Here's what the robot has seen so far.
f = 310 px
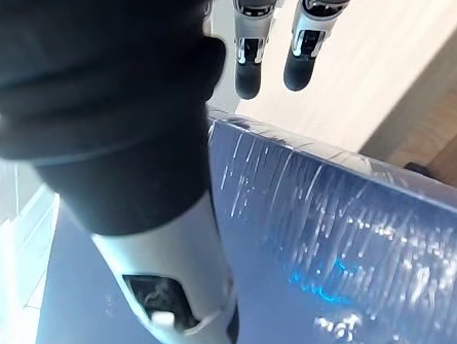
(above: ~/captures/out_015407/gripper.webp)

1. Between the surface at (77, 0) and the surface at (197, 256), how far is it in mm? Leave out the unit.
57
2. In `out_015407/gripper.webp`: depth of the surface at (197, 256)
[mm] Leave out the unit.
76
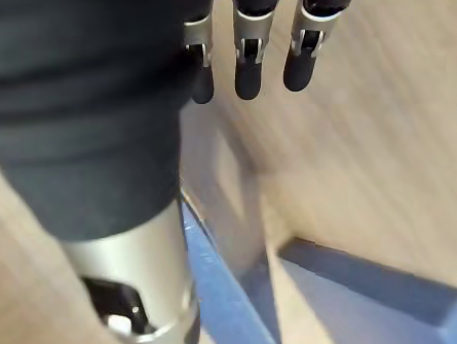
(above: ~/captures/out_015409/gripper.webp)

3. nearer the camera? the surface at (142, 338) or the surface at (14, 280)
surface at (142, 338)
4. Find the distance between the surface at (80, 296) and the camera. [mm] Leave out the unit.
361
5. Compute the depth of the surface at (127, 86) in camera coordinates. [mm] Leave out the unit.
46
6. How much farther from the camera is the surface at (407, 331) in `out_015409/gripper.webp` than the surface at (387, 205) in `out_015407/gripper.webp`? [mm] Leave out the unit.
110
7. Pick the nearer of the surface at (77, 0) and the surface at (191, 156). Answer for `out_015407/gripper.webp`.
surface at (77, 0)
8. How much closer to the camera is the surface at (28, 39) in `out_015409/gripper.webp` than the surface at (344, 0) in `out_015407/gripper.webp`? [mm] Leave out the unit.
109
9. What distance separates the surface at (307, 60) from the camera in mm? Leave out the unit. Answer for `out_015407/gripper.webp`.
187
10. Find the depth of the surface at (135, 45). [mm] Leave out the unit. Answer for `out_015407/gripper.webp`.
50
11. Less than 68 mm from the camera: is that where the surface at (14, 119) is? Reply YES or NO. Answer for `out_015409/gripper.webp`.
YES.
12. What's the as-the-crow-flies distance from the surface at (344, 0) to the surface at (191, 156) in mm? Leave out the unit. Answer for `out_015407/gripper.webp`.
127
